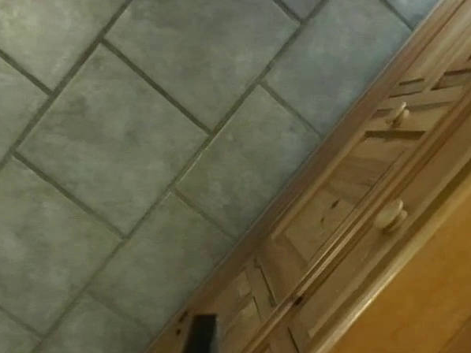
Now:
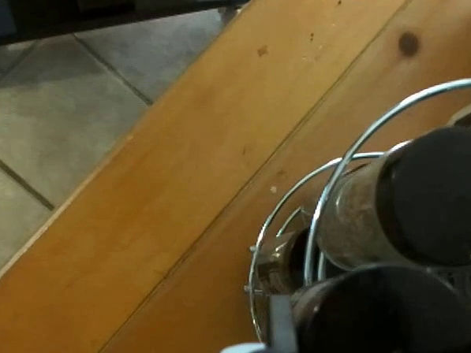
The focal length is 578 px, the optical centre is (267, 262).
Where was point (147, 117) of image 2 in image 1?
[459, 201]
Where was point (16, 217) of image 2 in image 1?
[164, 129]
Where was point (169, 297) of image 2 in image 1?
[465, 339]
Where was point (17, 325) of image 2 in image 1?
out of view
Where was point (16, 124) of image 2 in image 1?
[158, 35]
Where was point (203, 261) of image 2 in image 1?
out of view
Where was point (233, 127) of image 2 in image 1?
out of view
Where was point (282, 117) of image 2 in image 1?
out of view
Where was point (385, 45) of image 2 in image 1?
out of view
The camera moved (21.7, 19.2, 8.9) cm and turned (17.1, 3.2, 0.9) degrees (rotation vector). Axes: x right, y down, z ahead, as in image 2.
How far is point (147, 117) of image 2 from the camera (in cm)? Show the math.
Match in image 1: (459, 201)
Lens distortion: small
Corrected for the turn = (459, 201) rotated by (-17.1, -3.2, -0.9) degrees = (426, 372)
Parallax in x = 426 − 147 = 279 px
Pixels from centre = 426 − 267 = 159 px
Depth = (focal length × move right − pixels from centre × move ahead) / parallax = (578 × 21.7 − 159 × 8.9) / 279 = (12542.6 − 1415.1) / 279 = 11127.5 / 279 = 39.9 cm
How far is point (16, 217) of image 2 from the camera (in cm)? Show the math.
Match in image 1: (164, 129)
Lens distortion: small
Corrected for the turn = (164, 129) rotated by (-17.1, -3.2, -0.9) degrees = (132, 305)
Parallax in x = 132 − 16 = 116 px
Pixels from centre = 132 − 267 = -135 px
Depth = (focal length × move right − pixels from centre × move ahead) / parallax = (578 × 21.7 − (-135) × 8.9) / 116 = (12542.6 − (-1201.5)) / 116 = 13744.1 / 116 = 118.5 cm
